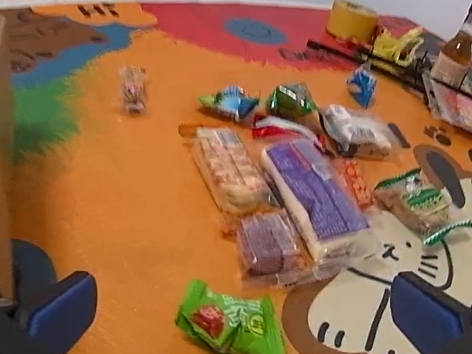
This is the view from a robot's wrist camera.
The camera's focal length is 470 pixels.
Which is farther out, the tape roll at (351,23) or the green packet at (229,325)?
The tape roll.
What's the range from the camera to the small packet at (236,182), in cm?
Roughly 33.7 cm.
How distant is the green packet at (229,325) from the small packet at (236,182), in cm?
Roughly 12.3 cm.
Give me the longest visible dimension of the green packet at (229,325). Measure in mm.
Roughly 58 mm.
